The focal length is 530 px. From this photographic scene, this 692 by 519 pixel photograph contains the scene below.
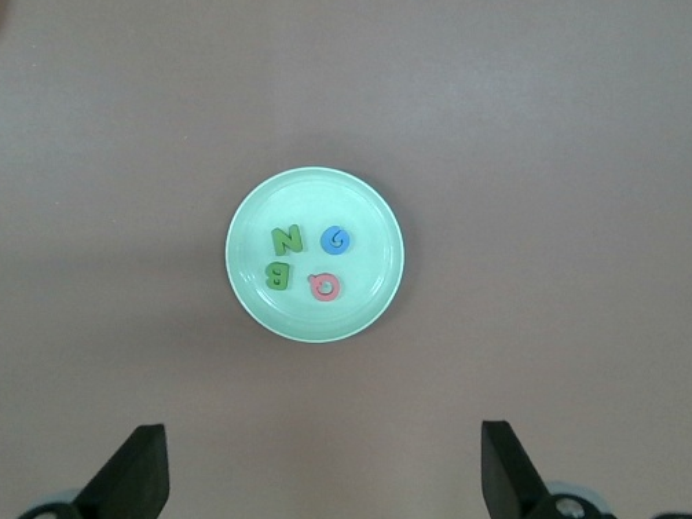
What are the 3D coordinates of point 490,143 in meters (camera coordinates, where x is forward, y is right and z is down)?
(0.585, 0.161, -0.129)

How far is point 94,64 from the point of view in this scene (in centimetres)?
59.0

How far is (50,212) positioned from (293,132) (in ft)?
0.99

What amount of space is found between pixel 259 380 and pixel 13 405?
0.31m

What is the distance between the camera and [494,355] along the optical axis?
0.63 meters

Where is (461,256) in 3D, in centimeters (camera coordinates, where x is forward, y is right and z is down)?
(61.0, 13.3, -0.3)

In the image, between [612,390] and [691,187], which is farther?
[612,390]

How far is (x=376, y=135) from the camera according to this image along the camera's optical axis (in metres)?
0.59

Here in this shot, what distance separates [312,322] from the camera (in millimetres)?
621

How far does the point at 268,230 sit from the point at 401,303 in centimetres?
17.4

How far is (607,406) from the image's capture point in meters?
0.64

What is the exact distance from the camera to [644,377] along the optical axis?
0.63 metres

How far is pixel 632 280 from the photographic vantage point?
0.60 metres

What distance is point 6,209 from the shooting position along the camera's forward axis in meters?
0.63

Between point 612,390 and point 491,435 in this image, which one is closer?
point 491,435

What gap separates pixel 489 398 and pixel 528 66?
385 millimetres

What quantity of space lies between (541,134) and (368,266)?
0.24 meters

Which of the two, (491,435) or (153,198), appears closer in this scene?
(491,435)

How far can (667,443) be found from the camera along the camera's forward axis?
2.099 ft

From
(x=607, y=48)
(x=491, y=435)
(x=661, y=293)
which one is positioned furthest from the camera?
(x=661, y=293)

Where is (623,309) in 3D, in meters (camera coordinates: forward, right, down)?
(0.611, 0.324, 0.058)

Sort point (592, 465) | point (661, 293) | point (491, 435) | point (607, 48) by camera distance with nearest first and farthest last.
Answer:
point (491, 435) < point (607, 48) < point (661, 293) < point (592, 465)

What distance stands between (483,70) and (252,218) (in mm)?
303
